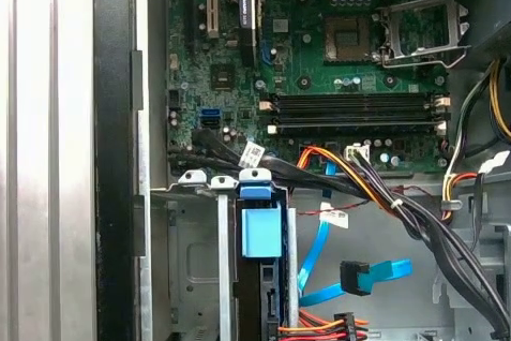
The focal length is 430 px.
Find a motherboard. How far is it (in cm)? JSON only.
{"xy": [283, 61], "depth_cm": 37.3}
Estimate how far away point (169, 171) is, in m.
0.372
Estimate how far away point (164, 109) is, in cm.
36.6
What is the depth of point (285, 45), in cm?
37.3
